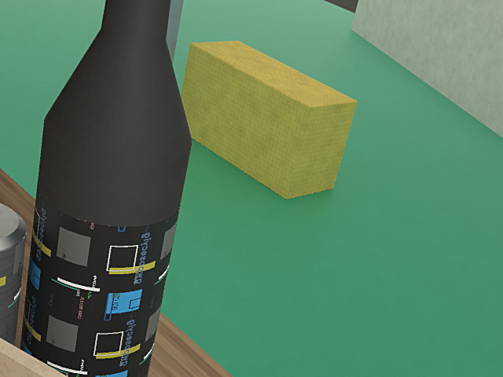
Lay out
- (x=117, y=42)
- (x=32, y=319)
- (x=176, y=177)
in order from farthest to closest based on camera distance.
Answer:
(x=32, y=319) → (x=176, y=177) → (x=117, y=42)

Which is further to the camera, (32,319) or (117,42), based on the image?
(32,319)

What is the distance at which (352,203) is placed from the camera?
113.85 inches

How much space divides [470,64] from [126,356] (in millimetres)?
4003

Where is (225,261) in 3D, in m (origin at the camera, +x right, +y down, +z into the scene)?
(-0.076, 0.212, 2.348)

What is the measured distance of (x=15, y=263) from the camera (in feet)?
1.354

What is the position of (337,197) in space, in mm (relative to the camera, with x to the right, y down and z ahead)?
(308, 32, 2914)

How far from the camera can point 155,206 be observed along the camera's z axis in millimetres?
408

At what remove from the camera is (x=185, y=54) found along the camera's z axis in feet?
13.431

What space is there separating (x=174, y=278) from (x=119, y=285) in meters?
1.810

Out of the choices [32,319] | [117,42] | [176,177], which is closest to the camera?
[117,42]

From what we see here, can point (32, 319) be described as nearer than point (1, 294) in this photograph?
No

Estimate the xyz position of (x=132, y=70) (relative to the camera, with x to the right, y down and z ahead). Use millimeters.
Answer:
(-56, -56, 385)

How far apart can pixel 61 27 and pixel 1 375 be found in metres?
3.912

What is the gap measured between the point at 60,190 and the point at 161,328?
21.4 centimetres

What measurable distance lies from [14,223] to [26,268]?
0.706 feet

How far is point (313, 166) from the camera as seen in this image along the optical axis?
9.272 feet

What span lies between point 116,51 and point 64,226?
0.092 metres

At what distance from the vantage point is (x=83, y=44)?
390.2 cm

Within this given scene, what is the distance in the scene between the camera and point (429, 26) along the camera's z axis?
14.911ft

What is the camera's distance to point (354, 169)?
3.188 meters

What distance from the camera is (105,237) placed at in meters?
0.404
